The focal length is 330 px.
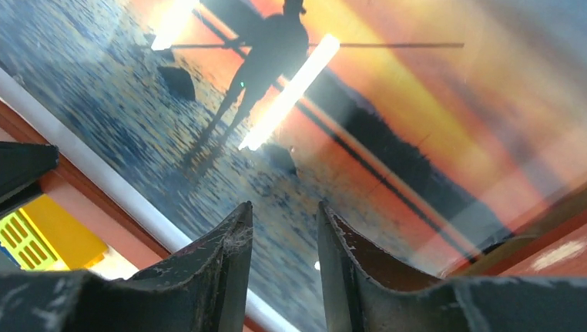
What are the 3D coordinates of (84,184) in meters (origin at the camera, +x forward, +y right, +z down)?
(0.187, -0.118, 0.010)

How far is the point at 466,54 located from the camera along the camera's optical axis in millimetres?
125

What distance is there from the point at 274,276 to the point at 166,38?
0.474 ft

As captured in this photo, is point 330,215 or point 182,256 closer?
point 182,256

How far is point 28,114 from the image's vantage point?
0.681 ft

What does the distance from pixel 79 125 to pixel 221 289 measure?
0.589ft

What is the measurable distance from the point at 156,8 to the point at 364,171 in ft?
0.424

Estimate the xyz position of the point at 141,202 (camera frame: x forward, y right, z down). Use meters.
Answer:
(0.207, -0.095, 0.023)

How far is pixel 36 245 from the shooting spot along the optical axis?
0.248 metres

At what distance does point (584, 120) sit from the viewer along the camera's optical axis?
119mm

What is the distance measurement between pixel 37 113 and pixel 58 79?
2.8 cm

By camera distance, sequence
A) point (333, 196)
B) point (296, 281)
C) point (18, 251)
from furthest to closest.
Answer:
point (18, 251)
point (296, 281)
point (333, 196)

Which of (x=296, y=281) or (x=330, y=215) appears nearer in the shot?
(x=330, y=215)

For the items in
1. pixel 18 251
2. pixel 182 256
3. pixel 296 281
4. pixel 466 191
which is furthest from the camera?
pixel 18 251

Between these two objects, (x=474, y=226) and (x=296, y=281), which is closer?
(x=474, y=226)

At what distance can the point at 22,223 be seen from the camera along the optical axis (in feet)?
0.798

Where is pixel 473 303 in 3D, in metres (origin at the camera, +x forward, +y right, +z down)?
(0.032, 0.018, 0.013)

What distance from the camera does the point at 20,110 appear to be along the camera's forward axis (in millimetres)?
210

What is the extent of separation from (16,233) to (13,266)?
128 millimetres

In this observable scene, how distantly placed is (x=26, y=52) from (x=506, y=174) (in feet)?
0.883

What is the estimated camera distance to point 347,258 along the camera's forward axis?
0.085 m

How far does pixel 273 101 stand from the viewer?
0.160 meters

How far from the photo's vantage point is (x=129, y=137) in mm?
200
